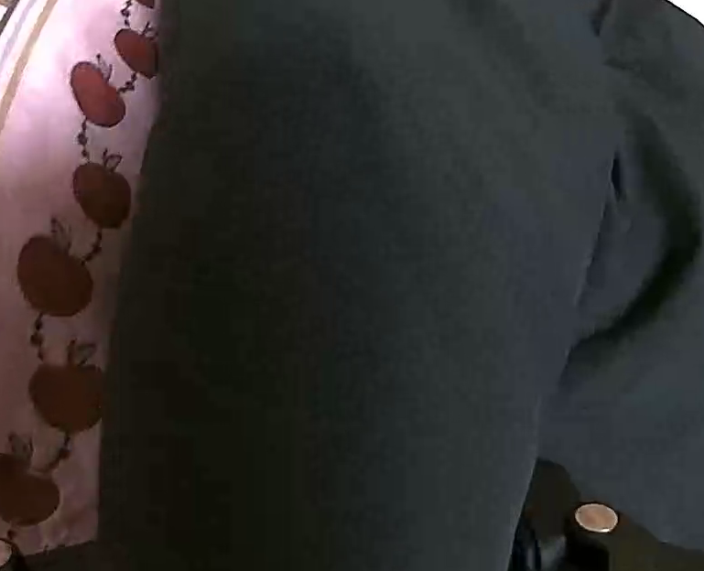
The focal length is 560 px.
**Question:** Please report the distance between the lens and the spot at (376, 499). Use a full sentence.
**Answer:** Measured from the camera, the spot at (376, 499) is 6.9 cm away.

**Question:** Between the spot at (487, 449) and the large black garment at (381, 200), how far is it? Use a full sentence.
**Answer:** The segment joining the large black garment at (381, 200) and the spot at (487, 449) has a length of 4.0 cm.

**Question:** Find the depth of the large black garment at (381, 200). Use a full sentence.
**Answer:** The z-distance from the camera to the large black garment at (381, 200) is 8.3 cm.

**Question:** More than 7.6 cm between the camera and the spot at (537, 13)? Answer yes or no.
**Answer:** yes

